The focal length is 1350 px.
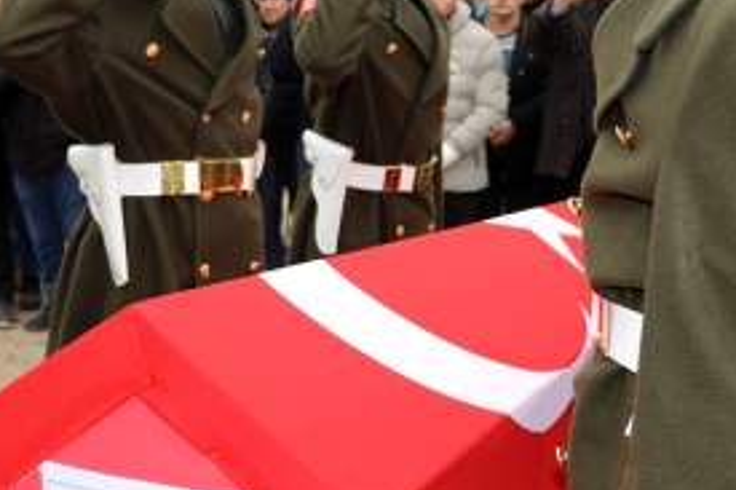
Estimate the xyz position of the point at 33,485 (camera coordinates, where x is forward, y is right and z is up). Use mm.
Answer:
(2254, -554, -398)

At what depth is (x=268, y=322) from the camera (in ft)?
7.82

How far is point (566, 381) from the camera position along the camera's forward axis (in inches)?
110

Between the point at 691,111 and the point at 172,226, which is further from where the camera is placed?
the point at 172,226

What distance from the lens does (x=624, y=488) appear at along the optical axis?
1.62 metres

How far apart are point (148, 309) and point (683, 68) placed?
0.98m

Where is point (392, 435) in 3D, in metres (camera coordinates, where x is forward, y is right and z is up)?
(2.23, 0.04, -0.31)

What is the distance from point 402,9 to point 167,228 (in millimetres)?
1824

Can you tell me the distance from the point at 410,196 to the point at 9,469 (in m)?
3.40

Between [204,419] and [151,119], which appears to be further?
[151,119]

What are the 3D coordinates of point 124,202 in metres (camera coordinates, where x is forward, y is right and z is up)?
(3.95, -0.71, 0.13)

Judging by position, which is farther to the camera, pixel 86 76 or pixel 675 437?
pixel 86 76

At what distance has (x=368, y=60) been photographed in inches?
205

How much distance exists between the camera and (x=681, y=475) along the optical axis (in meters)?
1.49

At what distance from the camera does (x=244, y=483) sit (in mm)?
2060

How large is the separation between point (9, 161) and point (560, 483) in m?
5.47

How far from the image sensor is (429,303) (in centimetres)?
281

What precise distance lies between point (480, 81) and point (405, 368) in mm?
5109

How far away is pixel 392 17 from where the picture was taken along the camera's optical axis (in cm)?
534

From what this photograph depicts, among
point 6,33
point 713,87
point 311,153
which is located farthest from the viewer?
point 311,153

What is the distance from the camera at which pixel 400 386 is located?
2410mm

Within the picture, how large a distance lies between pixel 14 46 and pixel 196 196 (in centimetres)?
72

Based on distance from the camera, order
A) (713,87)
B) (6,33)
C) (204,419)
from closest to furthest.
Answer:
(713,87) < (204,419) < (6,33)
